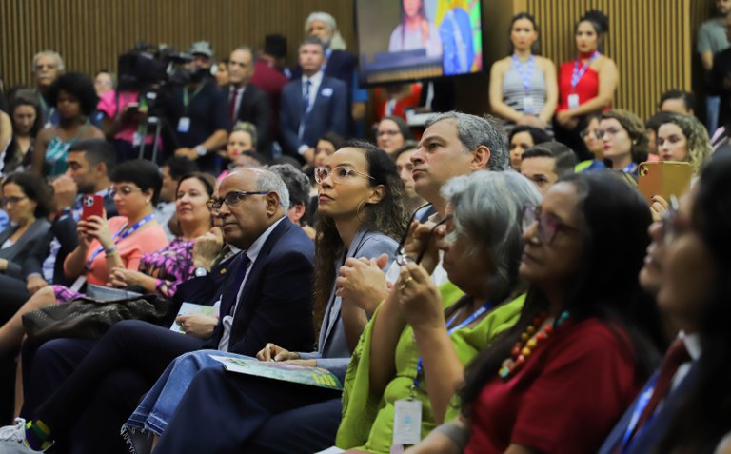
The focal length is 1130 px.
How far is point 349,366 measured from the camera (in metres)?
3.02

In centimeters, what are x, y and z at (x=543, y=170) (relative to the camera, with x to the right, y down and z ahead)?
(75, -24, 477)

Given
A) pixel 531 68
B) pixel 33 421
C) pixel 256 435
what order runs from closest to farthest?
pixel 256 435 → pixel 33 421 → pixel 531 68

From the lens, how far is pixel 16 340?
17.0 feet

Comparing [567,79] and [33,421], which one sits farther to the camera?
[567,79]

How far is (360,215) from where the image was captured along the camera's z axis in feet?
12.3

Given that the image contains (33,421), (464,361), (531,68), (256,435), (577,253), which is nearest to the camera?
(577,253)

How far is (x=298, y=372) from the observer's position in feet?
10.5

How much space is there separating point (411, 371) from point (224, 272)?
1.94 meters

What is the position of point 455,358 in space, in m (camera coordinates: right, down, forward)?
(0.19, 0.28, 2.41)

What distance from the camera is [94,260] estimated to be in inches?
211

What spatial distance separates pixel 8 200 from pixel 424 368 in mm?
4363

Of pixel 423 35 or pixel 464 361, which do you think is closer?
pixel 464 361

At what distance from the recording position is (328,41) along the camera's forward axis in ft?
28.9

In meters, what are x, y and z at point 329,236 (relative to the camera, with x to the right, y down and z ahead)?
(-0.12, 0.03, 3.83)

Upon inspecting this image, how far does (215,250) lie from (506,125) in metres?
2.92

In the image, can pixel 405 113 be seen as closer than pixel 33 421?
No

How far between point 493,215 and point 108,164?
14.8 ft

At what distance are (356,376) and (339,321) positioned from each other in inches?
25.2

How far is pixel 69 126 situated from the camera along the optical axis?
8.05 metres

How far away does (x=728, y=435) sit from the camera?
60.1 inches

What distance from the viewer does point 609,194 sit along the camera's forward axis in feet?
6.95

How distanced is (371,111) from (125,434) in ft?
18.3
